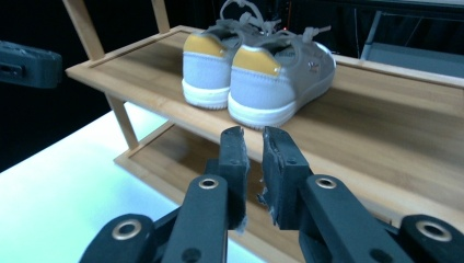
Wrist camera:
Would you mind estimating how wide the sneaker at pixel column 282, row 73 is? Roughly is fine. -> about 8 cm
